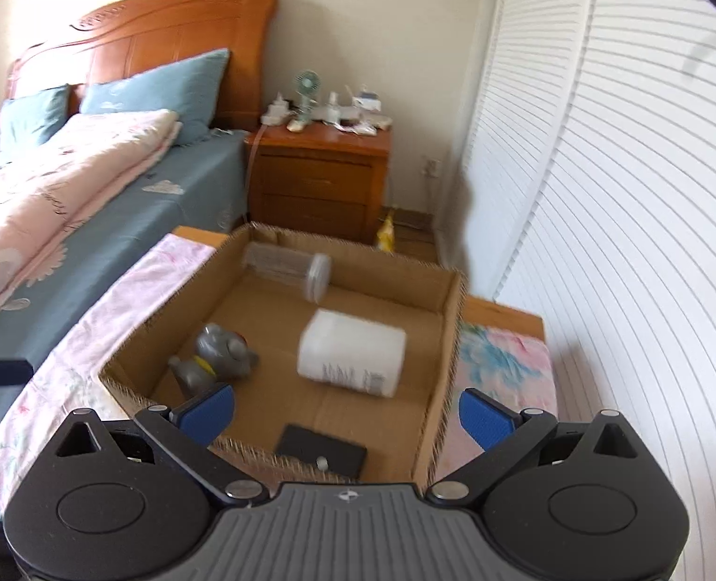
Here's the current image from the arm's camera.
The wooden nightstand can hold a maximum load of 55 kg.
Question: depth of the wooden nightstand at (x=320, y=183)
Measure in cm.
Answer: 113.5 cm.

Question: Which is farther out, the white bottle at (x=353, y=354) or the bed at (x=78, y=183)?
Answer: The bed.

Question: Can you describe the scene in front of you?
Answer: I'm in a bedroom, looking down at an open cardboard box that holds a grey toy, a clear container, a white object and a dark flat object. Behind it are a bed with a wooden headboard and a nightstand with small items on top. A white slatted surface runs along the right side.

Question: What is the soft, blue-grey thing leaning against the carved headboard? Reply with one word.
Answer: Pillow

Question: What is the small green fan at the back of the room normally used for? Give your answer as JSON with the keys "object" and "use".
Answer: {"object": "fan", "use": "blowing air to cool people"}

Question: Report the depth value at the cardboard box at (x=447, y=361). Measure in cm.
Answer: 27.6 cm.

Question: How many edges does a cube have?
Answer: A cube has twelve edges.

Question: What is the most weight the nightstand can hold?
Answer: 55 kg

